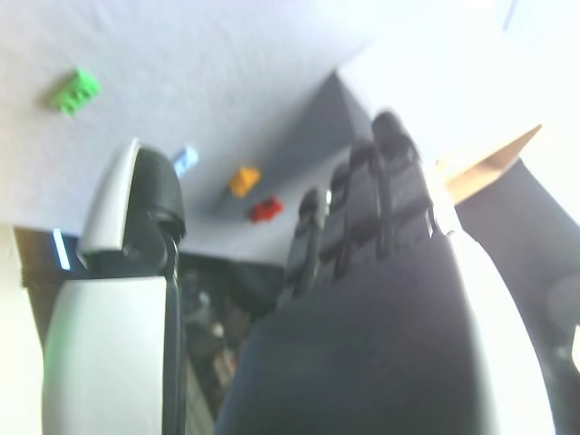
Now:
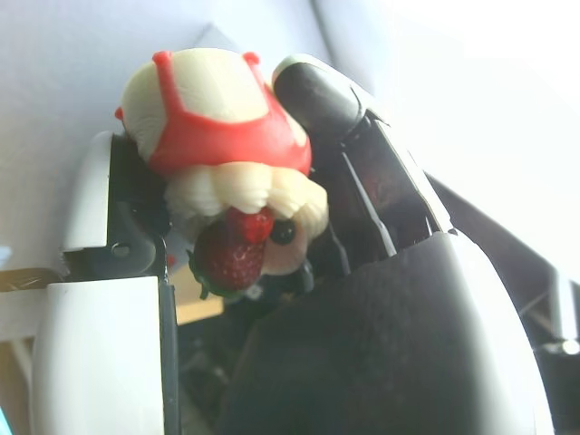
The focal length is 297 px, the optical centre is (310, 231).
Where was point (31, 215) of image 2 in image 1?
[229, 127]
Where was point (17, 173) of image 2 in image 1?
[247, 83]
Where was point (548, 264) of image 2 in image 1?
out of view
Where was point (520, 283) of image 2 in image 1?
out of view
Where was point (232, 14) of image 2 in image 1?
out of view
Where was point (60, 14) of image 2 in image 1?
out of view
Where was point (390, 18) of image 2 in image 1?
out of view
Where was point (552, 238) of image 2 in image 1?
out of view
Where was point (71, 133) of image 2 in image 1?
[302, 58]
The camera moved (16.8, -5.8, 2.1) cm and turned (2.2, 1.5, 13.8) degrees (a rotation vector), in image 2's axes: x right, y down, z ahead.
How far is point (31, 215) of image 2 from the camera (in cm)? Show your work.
Same point in image 1: (229, 127)
Lens distortion: small
Corrected for the turn = (229, 127) rotated by (-2.2, -1.5, -13.8) degrees = (200, 162)
Shift in x = 200 - 31 = 169 px
Pixels from centre = 200 - 310 = -110 px
Depth = (focal length · move right - pixels from centre · move ahead) / shift = (297 · 16.8 - (-110) · 2.1) / 169 = (4989.6 - (-231)) / 169 = 5220.6 / 169 = 30.9 cm
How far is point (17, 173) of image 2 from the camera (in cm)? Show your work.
Same point in image 1: (247, 83)
Lens distortion: small
Corrected for the turn = (247, 83) rotated by (-2.2, -1.5, -13.8) degrees = (208, 116)
Shift in x = 208 - 17 = 191 px
Pixels from centre = 208 - 310 = -102 px
Depth = (focal length · move right - pixels from centre · move ahead) / shift = (297 · 16.8 - (-102) · 2.1) / 191 = (4989.6 - (-214.2)) / 191 = 5203.8 / 191 = 27.2 cm
